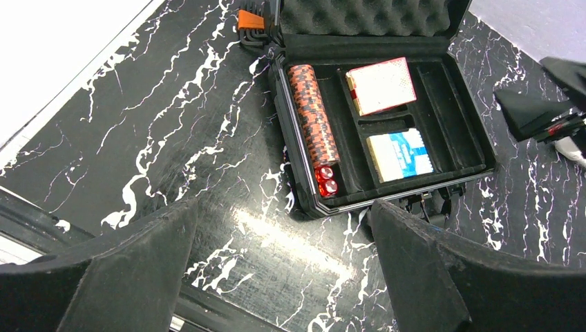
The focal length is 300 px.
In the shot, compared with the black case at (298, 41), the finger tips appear lower.
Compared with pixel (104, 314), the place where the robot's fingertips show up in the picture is higher.
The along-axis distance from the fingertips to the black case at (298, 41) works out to 28.3 cm.
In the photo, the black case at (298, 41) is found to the right of the gripper.
